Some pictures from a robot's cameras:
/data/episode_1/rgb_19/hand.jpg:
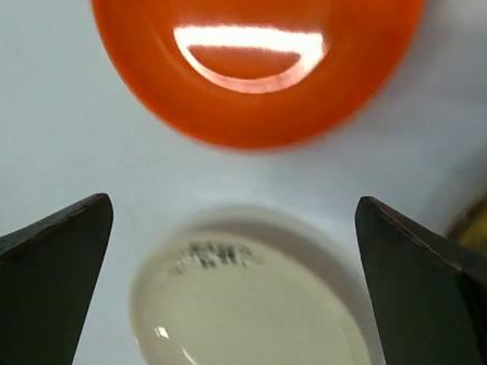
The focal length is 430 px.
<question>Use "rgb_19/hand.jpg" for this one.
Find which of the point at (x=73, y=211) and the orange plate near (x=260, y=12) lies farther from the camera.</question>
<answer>orange plate near (x=260, y=12)</answer>
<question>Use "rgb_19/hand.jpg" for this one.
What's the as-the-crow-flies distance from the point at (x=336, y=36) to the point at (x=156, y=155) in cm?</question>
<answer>12.2</answer>
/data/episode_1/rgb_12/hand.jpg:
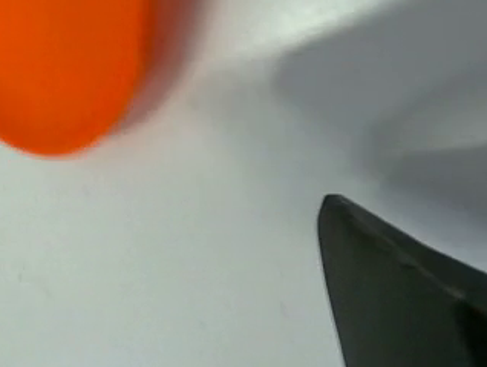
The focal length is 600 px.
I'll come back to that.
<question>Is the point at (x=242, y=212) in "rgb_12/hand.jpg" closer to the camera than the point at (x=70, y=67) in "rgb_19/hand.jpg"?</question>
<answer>yes</answer>
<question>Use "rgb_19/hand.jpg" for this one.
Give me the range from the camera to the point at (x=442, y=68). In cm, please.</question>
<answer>17.5</answer>
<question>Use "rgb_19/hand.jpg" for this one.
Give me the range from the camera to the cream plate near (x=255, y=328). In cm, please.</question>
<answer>26.4</answer>
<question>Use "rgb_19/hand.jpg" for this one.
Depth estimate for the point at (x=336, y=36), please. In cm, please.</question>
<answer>18.0</answer>
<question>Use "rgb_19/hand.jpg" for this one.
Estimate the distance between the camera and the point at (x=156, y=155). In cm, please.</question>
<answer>24.7</answer>
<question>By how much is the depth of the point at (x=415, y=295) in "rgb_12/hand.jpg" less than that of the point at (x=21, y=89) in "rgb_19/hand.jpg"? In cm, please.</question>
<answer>17.2</answer>
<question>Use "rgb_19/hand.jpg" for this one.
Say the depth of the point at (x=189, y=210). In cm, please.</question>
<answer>25.4</answer>
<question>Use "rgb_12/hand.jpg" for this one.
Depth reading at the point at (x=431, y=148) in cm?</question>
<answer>14.7</answer>
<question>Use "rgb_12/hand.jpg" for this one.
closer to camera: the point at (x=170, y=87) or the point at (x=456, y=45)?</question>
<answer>point at (x=456, y=45)</answer>
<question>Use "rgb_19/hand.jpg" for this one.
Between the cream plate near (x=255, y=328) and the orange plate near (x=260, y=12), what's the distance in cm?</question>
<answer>18.1</answer>
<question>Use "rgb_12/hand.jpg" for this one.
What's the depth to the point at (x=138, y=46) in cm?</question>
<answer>17.6</answer>
